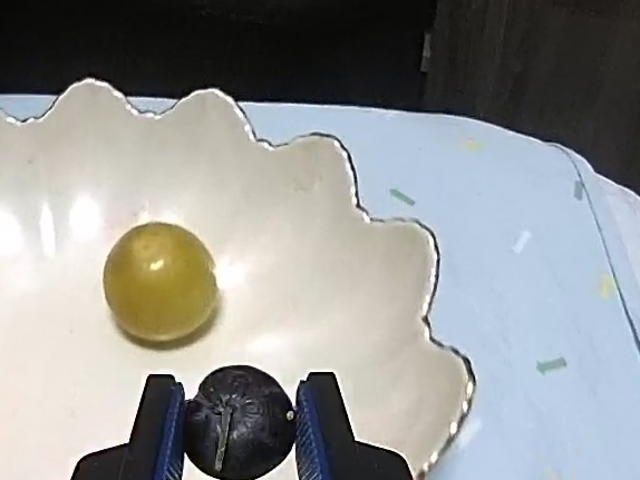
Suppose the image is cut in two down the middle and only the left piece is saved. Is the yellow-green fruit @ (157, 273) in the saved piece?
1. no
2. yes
2
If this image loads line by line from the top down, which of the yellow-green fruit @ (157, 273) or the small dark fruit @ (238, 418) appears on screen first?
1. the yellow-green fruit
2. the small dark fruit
1
